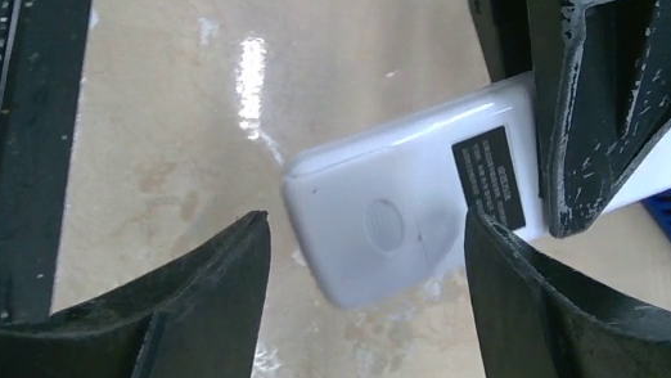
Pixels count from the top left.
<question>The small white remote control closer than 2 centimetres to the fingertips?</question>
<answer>yes</answer>
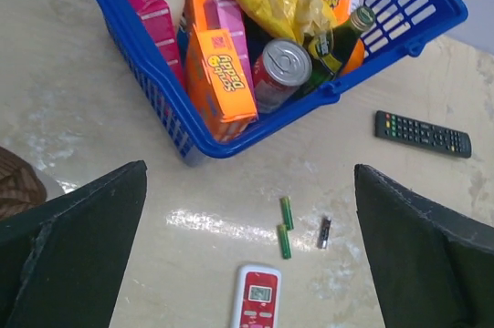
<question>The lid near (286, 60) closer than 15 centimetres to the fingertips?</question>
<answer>no</answer>
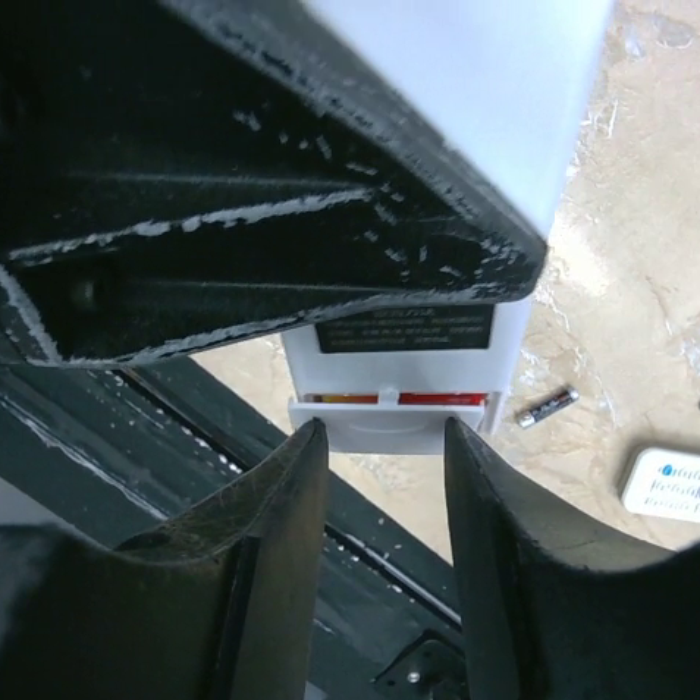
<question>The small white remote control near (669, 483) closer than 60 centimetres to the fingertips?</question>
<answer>yes</answer>
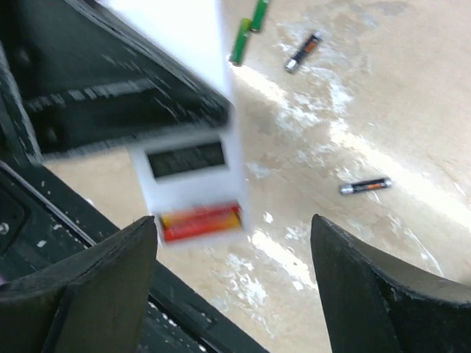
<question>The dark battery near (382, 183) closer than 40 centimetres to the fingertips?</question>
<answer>yes</answer>
